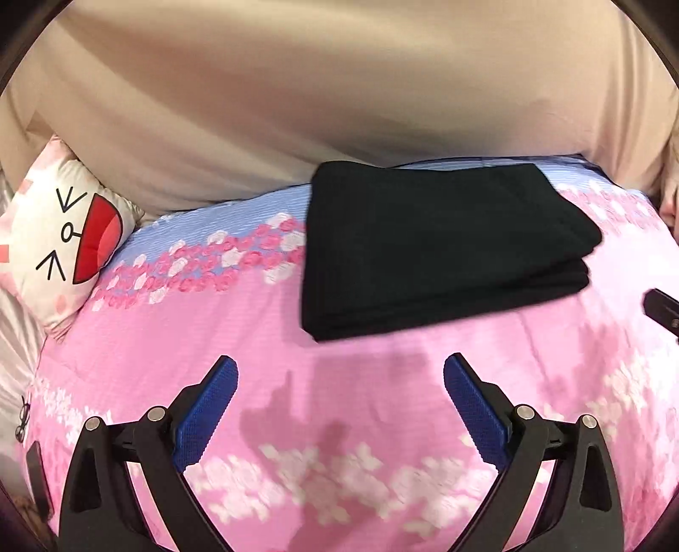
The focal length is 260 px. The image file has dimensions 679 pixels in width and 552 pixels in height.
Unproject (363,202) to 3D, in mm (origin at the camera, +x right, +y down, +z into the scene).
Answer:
(20, -76, 239)

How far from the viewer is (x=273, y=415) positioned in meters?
0.175

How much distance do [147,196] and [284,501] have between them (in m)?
0.543

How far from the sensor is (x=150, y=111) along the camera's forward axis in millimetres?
235

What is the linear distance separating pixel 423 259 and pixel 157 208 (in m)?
0.529

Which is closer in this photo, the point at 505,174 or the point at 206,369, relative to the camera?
the point at 206,369

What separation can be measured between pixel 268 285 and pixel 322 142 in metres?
0.207

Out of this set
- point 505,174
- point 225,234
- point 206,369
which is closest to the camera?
point 206,369

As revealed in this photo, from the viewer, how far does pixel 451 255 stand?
191mm

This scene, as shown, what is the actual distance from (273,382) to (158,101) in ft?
1.281

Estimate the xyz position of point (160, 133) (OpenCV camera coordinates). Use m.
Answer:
(-0.275, -0.226, 0.270)

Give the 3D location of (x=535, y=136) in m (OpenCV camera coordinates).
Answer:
(0.308, -0.235, 0.282)

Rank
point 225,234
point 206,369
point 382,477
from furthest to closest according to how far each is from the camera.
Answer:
point 225,234 > point 206,369 > point 382,477

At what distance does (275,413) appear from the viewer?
176 millimetres

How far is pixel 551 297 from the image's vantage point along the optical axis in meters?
0.189

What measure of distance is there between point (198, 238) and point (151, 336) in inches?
7.35

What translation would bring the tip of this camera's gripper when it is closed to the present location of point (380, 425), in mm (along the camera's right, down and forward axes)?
(26, 63, 28)

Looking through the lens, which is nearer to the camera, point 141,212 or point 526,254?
point 526,254

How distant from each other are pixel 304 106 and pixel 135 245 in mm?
458

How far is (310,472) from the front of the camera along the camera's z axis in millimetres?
141

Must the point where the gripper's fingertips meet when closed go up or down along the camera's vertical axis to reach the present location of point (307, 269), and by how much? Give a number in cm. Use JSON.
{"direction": "up", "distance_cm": 4.6}

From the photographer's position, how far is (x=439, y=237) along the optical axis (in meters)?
0.202

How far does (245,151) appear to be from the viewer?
33.0 centimetres

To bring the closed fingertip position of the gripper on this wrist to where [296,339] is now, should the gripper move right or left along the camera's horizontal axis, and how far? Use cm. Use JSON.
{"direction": "left", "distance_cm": 4.0}

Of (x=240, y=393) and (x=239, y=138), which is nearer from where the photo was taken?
(x=240, y=393)

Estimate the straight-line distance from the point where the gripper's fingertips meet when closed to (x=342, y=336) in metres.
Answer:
0.078

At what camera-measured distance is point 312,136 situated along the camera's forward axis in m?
0.309
